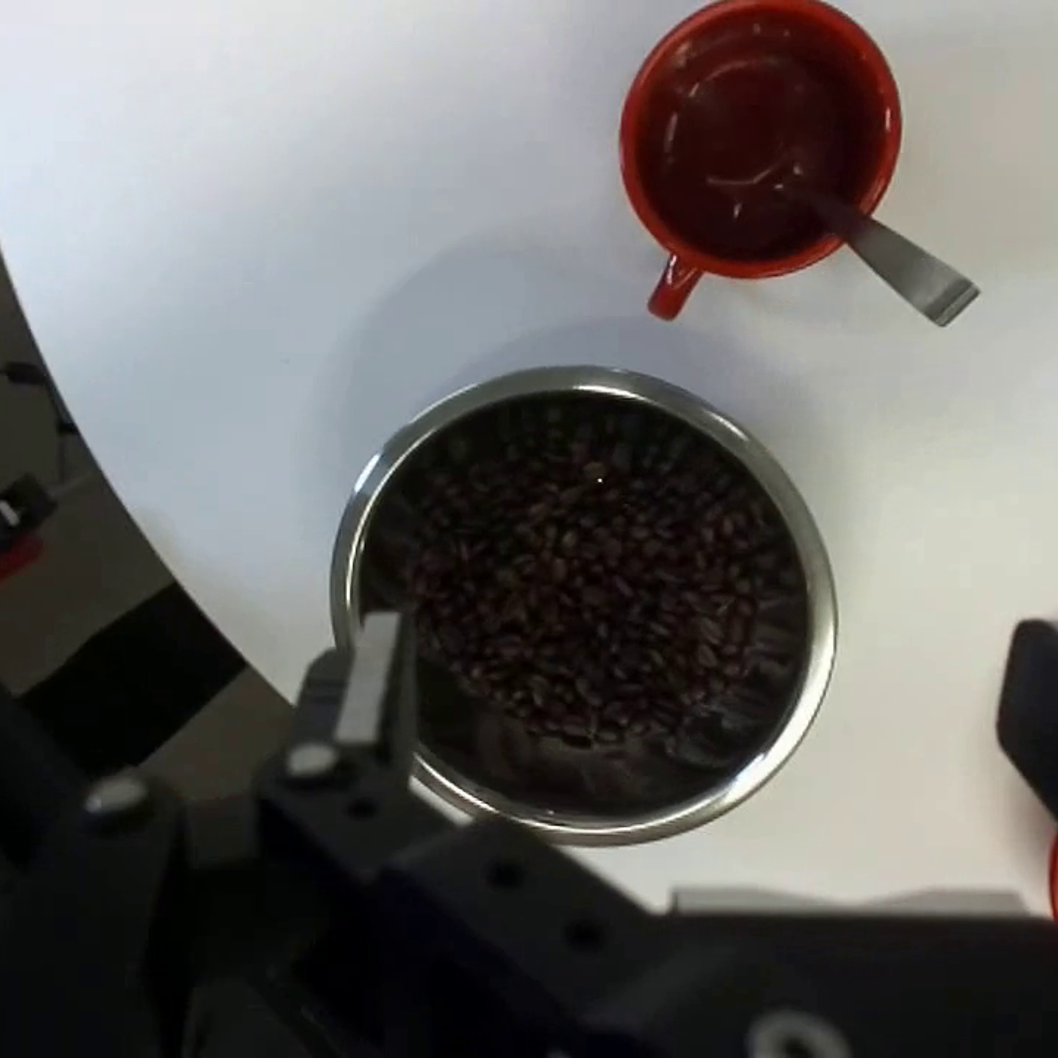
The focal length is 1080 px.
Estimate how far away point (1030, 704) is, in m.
0.153
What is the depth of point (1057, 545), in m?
0.466
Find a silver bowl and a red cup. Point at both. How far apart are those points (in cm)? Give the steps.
Silver bowl: pixel (614, 379), depth ~ 40.8 cm
Red cup: pixel (766, 97), depth ~ 42.9 cm
Gap in the image plane ~ 13.1 cm
Depth gap = 42.9 - 40.8 = 2.1 cm
Distance = sqrt(gap in the image plane**2 + depth gap**2) = sqrt(13.1**2 + 2.1**2) = 13.3 cm
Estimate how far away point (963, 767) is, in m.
0.503
